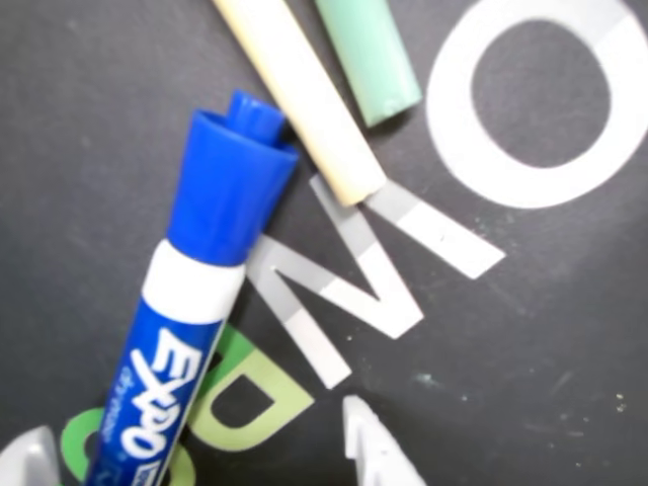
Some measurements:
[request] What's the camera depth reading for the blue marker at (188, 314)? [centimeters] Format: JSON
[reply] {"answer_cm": 6}
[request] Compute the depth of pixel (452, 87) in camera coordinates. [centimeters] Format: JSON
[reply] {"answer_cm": 6}
